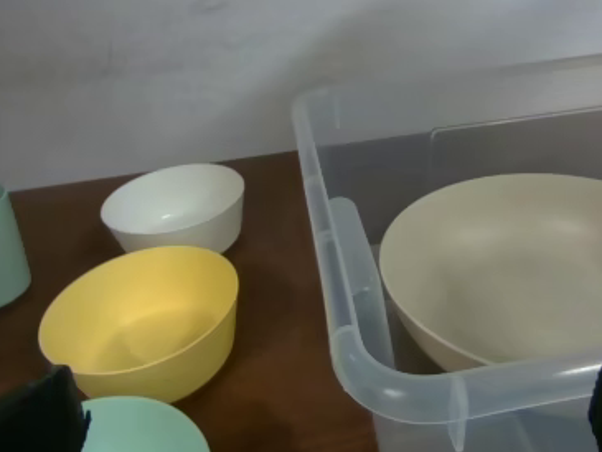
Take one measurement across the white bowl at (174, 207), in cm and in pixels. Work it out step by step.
Real size ≈ 12.1 cm
Edges: (101, 207), (241, 207)
Size in the image = 241 − 101 = 140 px
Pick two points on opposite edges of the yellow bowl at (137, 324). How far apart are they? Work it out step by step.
Real size ≈ 11.3 cm
Edges: (44, 315), (234, 328)
Size in the image = √((234 − 44)² + (328 − 315)²) = 190 px
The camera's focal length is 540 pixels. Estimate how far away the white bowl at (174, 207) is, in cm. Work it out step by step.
Depth = focal length × real size / size in the image = 540 × 12.1 / 140 = 46.7 cm
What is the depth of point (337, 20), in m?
0.580
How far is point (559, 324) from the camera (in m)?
0.322
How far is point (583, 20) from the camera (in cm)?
61.8
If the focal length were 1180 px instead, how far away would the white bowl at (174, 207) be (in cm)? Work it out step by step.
Depth = focal length × real size / size in the image = 1180 × 12.1 / 140 = 102.0 cm
